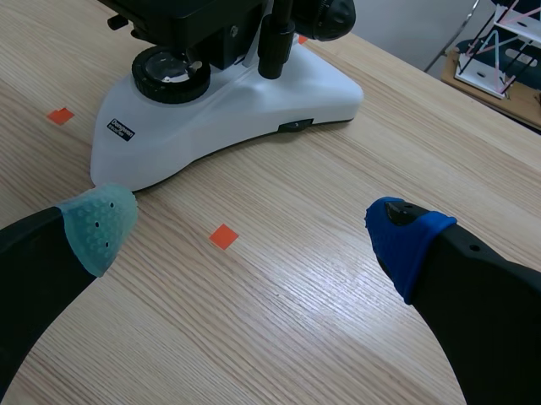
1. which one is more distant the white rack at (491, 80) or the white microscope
the white rack
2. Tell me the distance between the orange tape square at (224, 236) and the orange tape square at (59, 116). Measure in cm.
approx. 21.4 centimeters
